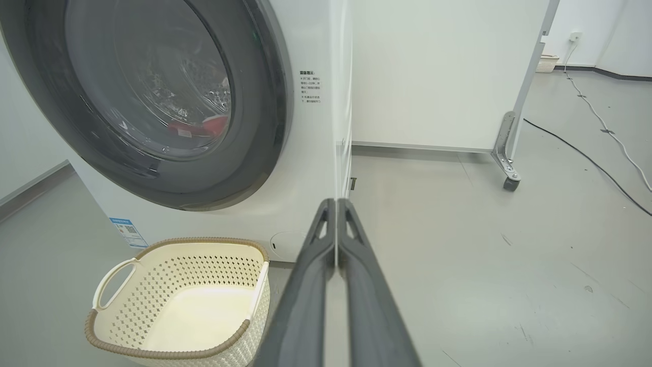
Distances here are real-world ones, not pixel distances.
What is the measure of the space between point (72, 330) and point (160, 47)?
600mm

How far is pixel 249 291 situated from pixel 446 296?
1.431 feet

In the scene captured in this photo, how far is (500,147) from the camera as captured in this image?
0.91 meters

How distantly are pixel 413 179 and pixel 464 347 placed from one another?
60.0cm

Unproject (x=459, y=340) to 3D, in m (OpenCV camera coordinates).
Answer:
(0.252, 0.263, 0.460)

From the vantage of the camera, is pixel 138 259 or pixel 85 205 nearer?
pixel 138 259

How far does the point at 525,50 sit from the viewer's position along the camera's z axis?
28.87 inches

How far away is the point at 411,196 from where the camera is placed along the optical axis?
83.8 centimetres

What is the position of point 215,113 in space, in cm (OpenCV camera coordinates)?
(-20.7, -16.6, 46.6)

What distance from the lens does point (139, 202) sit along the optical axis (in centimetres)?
55.0

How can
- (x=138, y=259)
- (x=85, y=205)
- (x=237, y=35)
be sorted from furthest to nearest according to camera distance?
(x=85, y=205) → (x=138, y=259) → (x=237, y=35)

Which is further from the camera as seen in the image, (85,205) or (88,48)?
(85,205)

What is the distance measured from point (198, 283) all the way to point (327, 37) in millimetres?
559

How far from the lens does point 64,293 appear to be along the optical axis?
22.49 inches

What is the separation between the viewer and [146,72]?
1.416ft

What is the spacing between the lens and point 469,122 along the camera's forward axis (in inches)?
34.88

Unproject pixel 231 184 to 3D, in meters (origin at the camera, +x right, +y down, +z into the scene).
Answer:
(-0.164, -0.029, 0.432)

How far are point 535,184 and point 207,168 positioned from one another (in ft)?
3.35

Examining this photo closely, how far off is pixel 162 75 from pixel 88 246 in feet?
1.96

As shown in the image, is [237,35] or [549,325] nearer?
[237,35]

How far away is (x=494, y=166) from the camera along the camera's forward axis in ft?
3.15

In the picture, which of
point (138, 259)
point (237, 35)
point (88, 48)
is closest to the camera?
point (237, 35)

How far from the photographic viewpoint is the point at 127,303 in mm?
458
